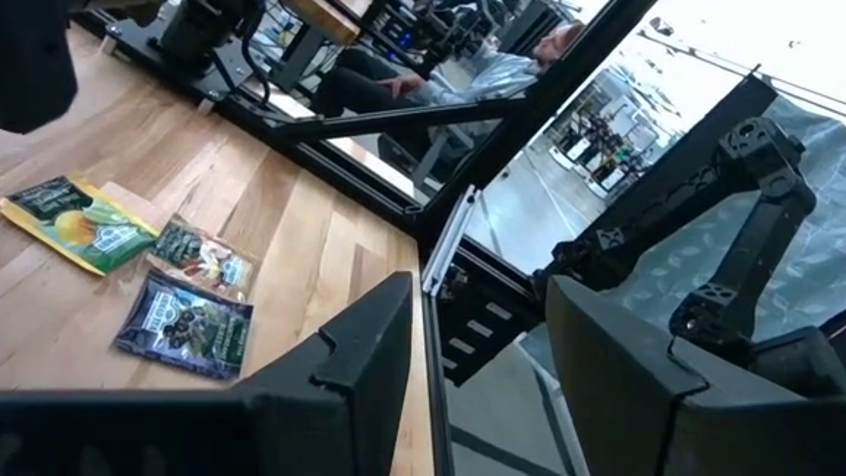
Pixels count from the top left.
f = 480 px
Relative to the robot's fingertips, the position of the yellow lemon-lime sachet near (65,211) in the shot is higher.
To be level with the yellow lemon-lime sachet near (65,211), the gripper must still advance 19.8cm.
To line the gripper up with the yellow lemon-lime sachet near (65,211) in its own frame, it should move 26.6cm left and 4.9cm down.
